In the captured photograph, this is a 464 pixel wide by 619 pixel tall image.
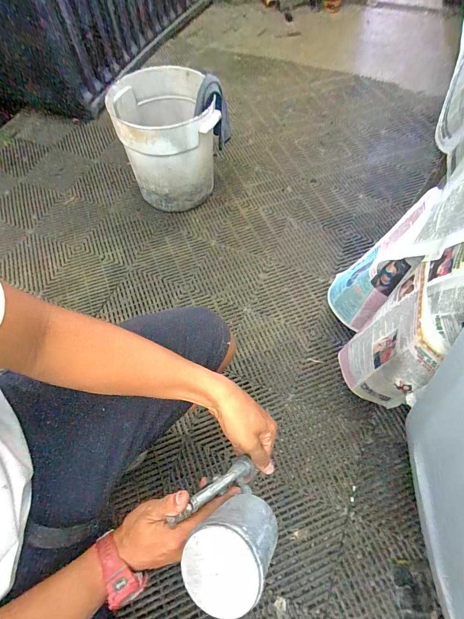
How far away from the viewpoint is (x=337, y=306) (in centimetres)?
80.7

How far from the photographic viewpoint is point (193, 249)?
40.74 inches

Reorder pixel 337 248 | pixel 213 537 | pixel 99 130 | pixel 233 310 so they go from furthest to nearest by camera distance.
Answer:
pixel 99 130
pixel 337 248
pixel 233 310
pixel 213 537

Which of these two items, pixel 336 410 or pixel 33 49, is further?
pixel 33 49

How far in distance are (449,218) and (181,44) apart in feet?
5.383

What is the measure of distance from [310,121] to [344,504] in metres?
1.207

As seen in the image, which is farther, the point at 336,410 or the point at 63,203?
the point at 63,203

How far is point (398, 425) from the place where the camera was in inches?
29.29

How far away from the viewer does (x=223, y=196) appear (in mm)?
1148

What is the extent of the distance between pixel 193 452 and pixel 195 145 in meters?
0.821

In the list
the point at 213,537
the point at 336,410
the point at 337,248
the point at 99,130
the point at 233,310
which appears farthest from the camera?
the point at 99,130

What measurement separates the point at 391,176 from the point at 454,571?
1.075m

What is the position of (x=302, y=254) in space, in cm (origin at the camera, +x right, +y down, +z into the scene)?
(22.7, -16.9, 102.4)

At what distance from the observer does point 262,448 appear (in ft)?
1.383

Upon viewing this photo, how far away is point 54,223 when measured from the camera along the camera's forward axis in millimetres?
1101

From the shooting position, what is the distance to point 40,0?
108.8cm

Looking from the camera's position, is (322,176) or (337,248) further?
(322,176)

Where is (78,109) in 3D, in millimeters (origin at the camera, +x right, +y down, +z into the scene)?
(-631, -807, 1354)

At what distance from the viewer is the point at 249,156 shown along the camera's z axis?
1.253 m

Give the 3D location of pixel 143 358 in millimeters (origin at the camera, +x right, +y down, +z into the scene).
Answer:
(-111, 64, 378)

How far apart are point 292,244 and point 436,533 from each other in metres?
0.832

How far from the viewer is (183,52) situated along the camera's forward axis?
1660 millimetres

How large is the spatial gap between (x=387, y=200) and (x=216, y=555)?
1123 millimetres
